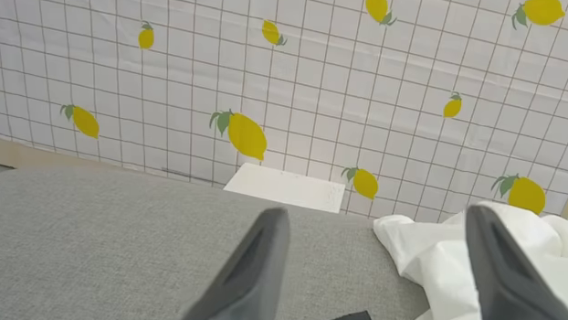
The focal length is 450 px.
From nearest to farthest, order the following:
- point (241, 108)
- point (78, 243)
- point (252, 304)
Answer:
1. point (252, 304)
2. point (78, 243)
3. point (241, 108)

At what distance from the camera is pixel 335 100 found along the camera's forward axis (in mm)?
845

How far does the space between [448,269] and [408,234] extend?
0.244 ft

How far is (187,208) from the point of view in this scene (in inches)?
15.60

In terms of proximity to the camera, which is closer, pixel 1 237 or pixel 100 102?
pixel 1 237

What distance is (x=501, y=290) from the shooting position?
0.079 m

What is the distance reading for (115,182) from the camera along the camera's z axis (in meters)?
0.432

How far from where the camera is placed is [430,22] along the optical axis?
0.752 metres

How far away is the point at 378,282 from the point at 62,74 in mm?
838

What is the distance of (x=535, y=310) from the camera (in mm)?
71

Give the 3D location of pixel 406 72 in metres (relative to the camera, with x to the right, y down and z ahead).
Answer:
(0.218, -0.157, 0.792)

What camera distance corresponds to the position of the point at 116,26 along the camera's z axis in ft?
2.910

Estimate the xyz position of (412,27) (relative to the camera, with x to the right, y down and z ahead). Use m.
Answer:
(0.218, -0.227, 0.762)

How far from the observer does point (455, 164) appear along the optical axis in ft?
2.738

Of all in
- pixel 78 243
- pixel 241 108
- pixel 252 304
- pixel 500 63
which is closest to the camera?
pixel 252 304

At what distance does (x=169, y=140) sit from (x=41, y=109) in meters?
0.267

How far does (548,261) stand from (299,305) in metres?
0.181

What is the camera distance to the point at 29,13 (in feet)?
2.993

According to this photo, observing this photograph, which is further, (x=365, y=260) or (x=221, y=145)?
(x=221, y=145)

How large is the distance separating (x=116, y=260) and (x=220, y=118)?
0.611 meters

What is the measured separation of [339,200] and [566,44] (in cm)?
48.5

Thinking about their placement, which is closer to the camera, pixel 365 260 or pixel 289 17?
pixel 365 260

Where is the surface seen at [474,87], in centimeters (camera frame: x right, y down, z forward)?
(33.8, -13.2, 77.2)
